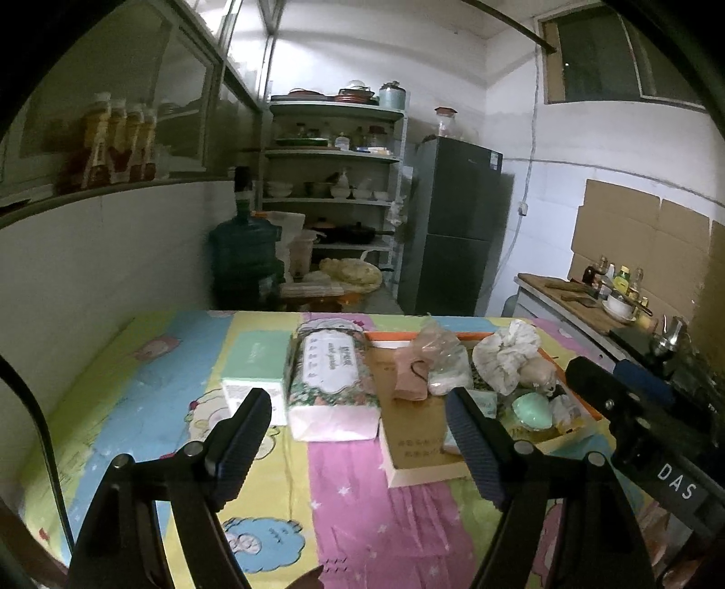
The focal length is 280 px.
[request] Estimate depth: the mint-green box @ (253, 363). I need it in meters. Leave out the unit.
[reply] 0.257
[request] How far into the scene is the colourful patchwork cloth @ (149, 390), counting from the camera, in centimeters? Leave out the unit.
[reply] 27.7
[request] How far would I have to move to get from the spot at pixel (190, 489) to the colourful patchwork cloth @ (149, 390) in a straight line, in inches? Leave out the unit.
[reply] 12.8
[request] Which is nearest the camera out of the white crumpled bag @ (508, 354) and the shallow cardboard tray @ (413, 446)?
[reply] shallow cardboard tray
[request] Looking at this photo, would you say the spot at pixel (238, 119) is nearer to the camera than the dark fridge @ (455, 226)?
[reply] Yes
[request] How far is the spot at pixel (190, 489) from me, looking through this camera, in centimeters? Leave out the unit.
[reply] 5.3
